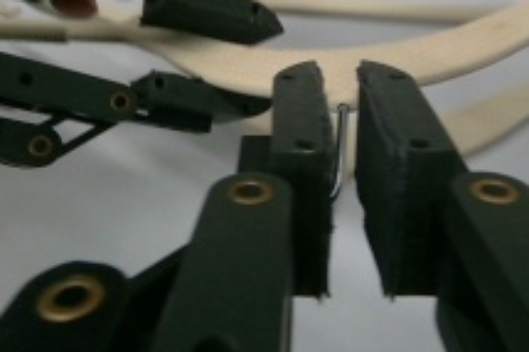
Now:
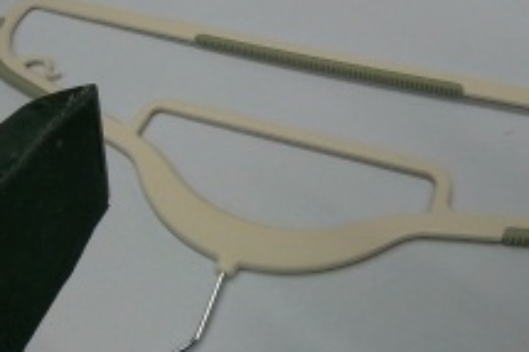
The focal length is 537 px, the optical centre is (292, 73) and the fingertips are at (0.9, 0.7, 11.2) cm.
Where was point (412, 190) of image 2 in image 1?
out of view
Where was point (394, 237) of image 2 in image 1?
[528, 111]
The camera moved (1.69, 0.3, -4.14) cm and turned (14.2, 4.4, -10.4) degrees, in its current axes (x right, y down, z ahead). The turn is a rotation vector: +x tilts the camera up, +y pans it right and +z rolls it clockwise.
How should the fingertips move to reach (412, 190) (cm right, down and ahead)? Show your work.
Match in image 1: out of view, so can't triangulate
Depth by eye ~ 23.1 cm
Right of the camera = (x - centre x) * depth / focal length = (412 - 292) * 23.1 / 537 = 5.2 cm
Down from the camera = (y - centre y) * depth / focal length = (190 - 73) * 23.1 / 537 = 5.0 cm
From the fingertips = (right, down, depth) - fingertips = (5.2, 5.0, 23.1) - (0.9, 0.7, 11.2) = (4.3, 4.3, 11.9) cm
Between the fingers? no
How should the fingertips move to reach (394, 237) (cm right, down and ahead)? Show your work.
Match in image 1: (528, 111)
Lens distortion: small
With the camera's turn undone = (528, 111) rotated by (-14.2, -4.4, 10.4) degrees = (469, 287)
Shift in x = 469 - 394 = 75 px
Pixels from centre = 469 - 292 = 177 px
Depth = (focal length * move right - pixels from centre * move ahead) / shift = (537 * 1.69 - 177 * (-4.14)) / 75 = (907.53 - (-732.78)) / 75 = 1640.31 / 75 = 21.9 cm
Right of the camera = (x - centre x) * depth / focal length = (394 - 292) * 21.9 / 537 = 4.2 cm
Down from the camera = (y - centre y) * depth / focal length = (237 - 73) * 21.9 / 537 = 6.7 cm
From the fingertips = (right, down, depth) - fingertips = (4.2, 6.7, 21.9) - (0.9, 0.7, 11.2) = (3.3, 6.0, 10.7) cm
Between the fingers? no
